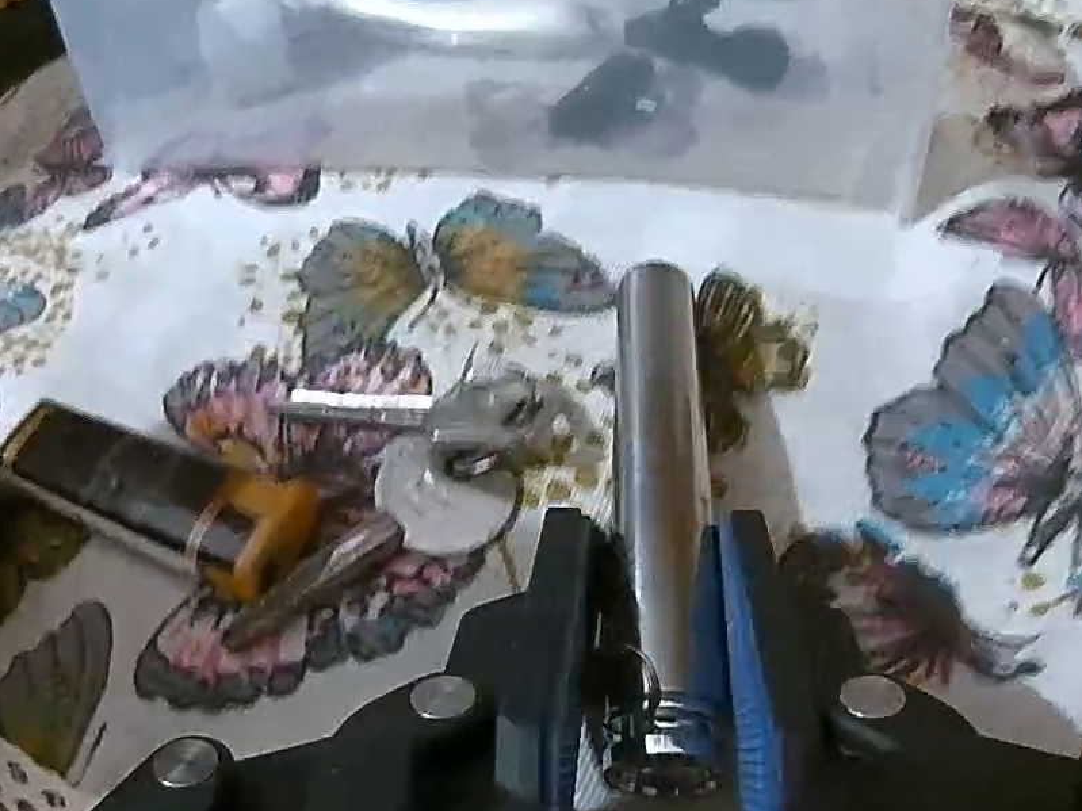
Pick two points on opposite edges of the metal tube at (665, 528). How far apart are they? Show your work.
Real size ≈ 1.3 cm
Edges: (618, 528), (708, 528)
Size in the image = 708 - 618 = 90 px
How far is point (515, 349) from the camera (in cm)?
17.2
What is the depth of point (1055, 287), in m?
0.18
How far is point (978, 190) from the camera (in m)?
0.21
